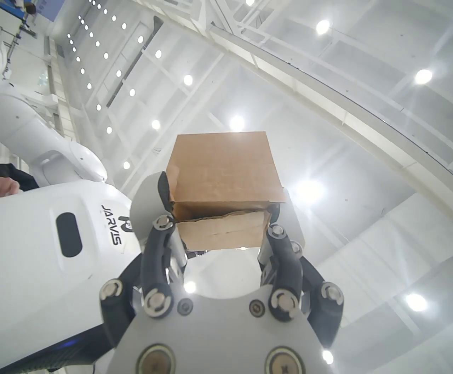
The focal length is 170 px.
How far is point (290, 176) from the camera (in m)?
5.254
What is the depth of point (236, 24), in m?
5.430
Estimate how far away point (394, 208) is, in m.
3.973
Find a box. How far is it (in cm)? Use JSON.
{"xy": [224, 181], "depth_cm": 11.3}
